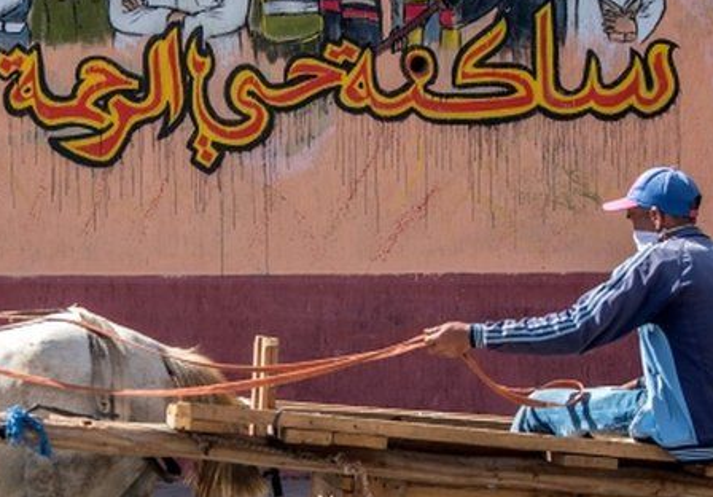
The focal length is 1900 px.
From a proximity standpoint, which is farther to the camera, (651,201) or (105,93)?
(105,93)

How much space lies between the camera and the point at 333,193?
42.8 feet

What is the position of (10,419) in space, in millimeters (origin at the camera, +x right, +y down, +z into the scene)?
(-1130, 558, 6142)

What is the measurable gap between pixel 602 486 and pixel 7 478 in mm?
2083

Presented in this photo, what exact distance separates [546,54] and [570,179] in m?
0.87

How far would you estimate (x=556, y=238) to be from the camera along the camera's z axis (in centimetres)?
1321

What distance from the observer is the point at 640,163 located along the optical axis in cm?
1329

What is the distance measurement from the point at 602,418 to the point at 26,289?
22.6 ft

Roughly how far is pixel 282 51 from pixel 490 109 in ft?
4.90

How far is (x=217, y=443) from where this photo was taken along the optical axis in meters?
6.13

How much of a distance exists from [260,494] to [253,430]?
84 cm

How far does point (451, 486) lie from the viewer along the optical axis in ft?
20.5

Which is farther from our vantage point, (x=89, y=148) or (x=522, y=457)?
(x=89, y=148)

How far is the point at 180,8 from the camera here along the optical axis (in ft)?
42.4

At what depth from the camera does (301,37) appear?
42.7 ft

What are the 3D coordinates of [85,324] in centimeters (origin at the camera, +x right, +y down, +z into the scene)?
(-99, 28, 689)

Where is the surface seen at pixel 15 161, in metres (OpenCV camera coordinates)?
(-2.32, -0.59, 12.82)

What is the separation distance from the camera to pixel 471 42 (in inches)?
519

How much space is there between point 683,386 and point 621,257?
7207mm

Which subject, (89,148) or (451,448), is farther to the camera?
(89,148)

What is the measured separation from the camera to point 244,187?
13.0 metres
